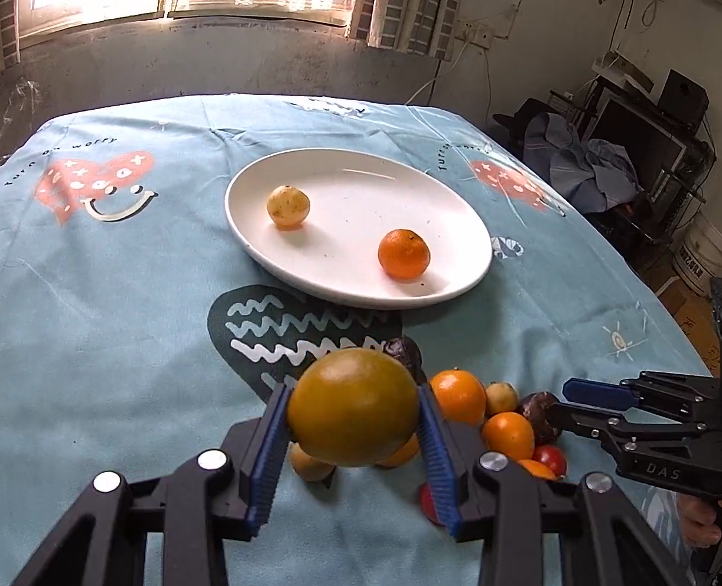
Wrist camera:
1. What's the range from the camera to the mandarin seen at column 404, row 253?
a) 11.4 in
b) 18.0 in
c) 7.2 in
a)
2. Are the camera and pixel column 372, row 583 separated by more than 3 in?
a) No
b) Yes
b)
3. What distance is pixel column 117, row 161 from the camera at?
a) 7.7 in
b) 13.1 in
b)
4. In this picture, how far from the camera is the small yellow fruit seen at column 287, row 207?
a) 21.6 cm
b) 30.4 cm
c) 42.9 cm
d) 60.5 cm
b)
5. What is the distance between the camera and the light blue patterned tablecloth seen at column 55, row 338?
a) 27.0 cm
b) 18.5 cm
b)
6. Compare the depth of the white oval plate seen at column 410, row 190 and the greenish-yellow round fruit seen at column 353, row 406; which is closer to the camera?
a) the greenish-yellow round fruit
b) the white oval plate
a)
